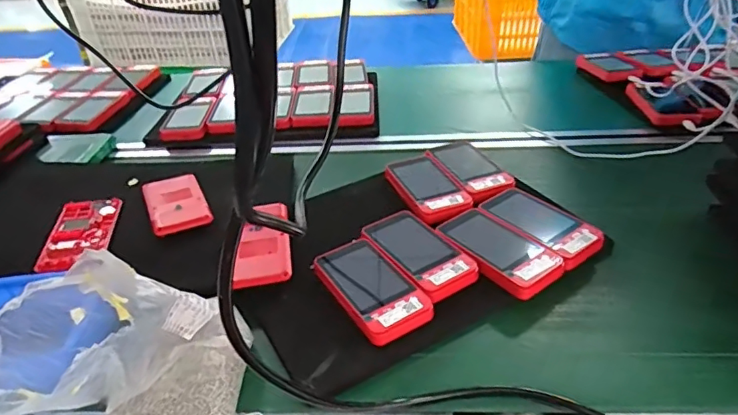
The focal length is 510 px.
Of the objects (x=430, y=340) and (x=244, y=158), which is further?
(x=430, y=340)

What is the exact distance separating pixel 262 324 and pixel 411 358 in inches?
5.56

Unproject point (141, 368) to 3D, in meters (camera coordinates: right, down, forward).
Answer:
(-0.161, 0.114, 0.361)

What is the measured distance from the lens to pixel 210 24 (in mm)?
1763

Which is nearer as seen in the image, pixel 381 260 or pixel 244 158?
pixel 244 158

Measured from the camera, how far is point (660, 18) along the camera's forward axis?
957 mm

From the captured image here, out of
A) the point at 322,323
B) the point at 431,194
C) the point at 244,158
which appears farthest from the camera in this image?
the point at 431,194

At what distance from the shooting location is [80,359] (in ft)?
1.065

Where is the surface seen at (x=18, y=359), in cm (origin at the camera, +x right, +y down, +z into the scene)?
(-24.8, 10.8, 36.0)

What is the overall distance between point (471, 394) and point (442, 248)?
145 mm

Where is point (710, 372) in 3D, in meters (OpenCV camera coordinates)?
(0.273, 0.132, 0.407)

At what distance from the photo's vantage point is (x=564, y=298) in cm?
48.2

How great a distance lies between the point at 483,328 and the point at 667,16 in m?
0.818

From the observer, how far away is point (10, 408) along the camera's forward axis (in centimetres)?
32.8

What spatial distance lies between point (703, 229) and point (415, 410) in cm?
37.0

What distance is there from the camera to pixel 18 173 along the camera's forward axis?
0.652 metres

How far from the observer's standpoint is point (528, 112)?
103.4 cm

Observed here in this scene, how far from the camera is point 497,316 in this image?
458mm

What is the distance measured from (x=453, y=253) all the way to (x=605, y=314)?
0.479 ft

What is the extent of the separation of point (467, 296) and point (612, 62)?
2.097 feet

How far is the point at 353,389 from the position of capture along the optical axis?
401 mm

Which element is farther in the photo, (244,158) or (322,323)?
(322,323)

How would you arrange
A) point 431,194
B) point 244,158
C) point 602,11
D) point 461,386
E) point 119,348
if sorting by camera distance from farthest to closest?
point 602,11, point 431,194, point 461,386, point 119,348, point 244,158
